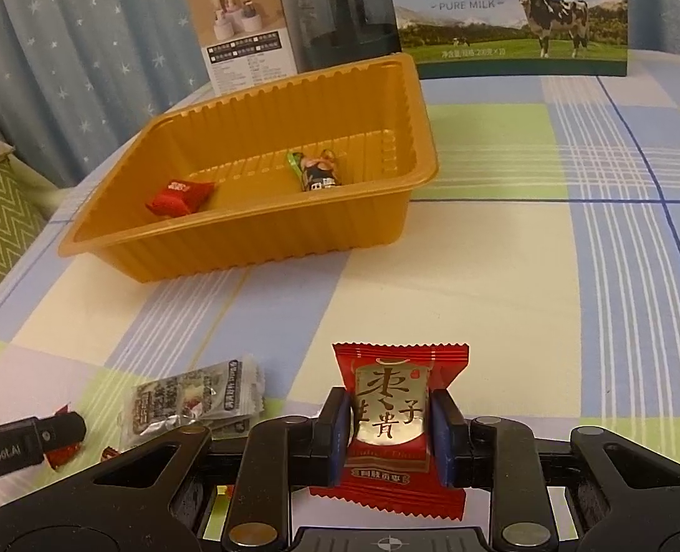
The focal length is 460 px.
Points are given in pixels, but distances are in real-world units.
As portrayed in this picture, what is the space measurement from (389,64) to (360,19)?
16.3cm

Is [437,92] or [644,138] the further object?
[437,92]

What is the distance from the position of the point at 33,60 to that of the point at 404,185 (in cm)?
119.8

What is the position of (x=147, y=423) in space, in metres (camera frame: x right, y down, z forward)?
(-0.102, 0.076, 0.221)

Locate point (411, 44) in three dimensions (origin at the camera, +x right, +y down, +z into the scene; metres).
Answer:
(0.080, -0.280, 0.508)

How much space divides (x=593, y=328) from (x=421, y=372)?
5.34 inches

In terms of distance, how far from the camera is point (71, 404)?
275mm

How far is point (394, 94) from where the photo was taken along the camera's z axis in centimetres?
39.4

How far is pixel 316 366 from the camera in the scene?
25.2cm

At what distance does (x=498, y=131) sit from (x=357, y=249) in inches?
7.46

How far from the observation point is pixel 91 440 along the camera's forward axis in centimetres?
24.8

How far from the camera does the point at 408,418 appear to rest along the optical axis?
0.128 m

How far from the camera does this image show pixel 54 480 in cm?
23.1

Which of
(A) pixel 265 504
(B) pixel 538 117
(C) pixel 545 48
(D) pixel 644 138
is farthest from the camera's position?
(C) pixel 545 48

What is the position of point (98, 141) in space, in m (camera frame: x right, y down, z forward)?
(-0.655, -0.359, 1.098)

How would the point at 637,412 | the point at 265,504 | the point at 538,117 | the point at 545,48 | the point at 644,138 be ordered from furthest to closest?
the point at 545,48
the point at 538,117
the point at 644,138
the point at 637,412
the point at 265,504

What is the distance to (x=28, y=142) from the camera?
44.60 inches

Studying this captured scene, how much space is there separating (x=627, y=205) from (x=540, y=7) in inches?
11.59

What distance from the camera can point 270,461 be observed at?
0.078m

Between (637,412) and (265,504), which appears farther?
(637,412)

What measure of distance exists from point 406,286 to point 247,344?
102 mm

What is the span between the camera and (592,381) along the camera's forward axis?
198mm

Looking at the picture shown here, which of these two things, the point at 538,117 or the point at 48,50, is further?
the point at 48,50
